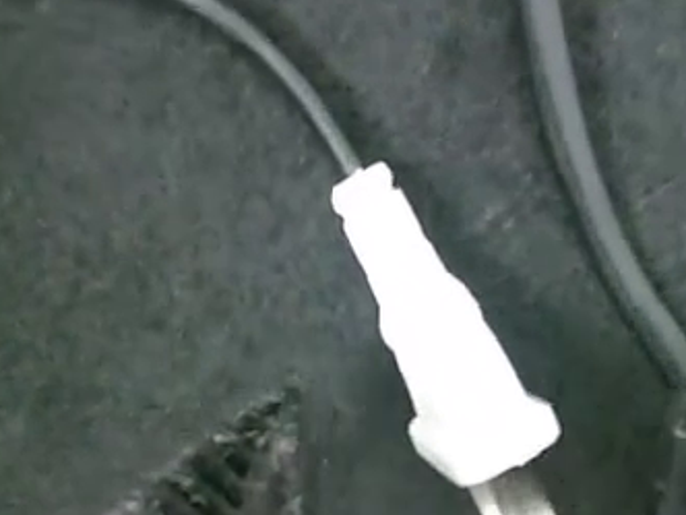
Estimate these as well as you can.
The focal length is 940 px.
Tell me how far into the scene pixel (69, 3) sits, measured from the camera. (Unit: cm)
Approx. 11.6 cm.
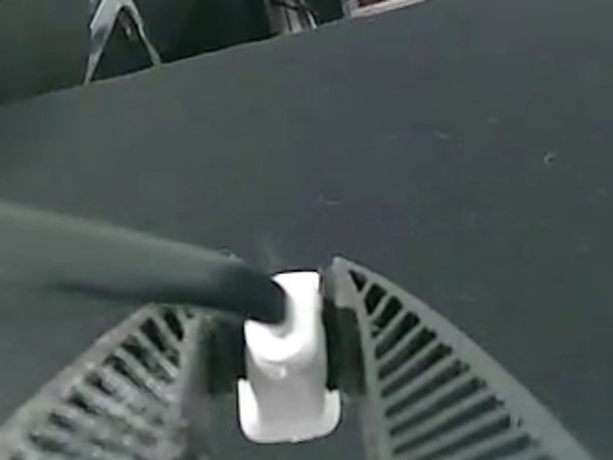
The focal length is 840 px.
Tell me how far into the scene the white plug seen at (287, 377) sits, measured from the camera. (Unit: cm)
Approx. 12.0 cm.
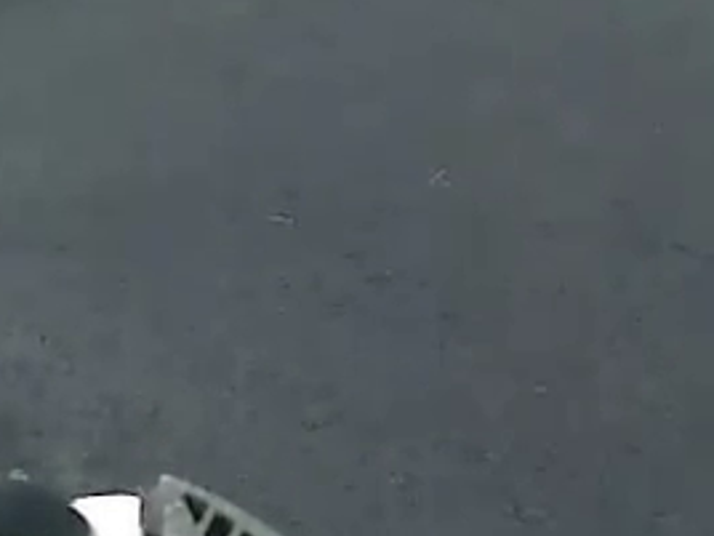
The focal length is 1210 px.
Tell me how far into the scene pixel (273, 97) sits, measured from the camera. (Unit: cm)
Approx. 36.6 cm.
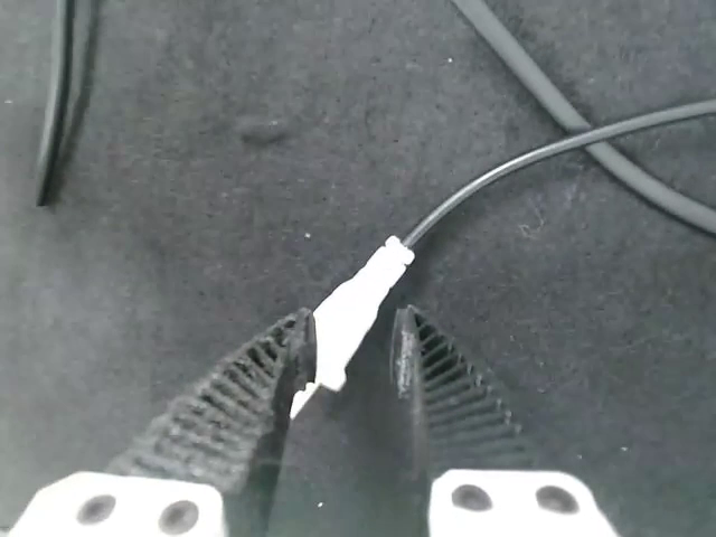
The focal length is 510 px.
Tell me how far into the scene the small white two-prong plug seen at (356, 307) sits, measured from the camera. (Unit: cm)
Approx. 12.4 cm.
